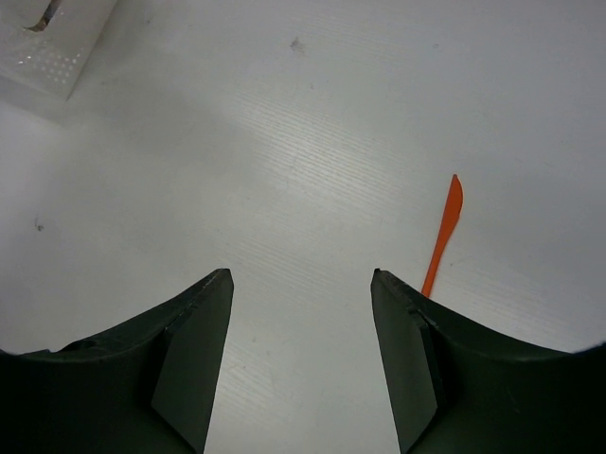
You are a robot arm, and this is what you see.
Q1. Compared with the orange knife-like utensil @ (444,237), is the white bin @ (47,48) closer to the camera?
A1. No.

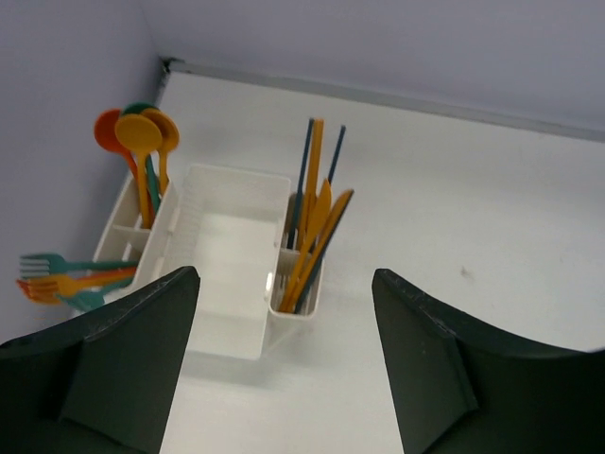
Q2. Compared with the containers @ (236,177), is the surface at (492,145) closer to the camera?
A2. No.

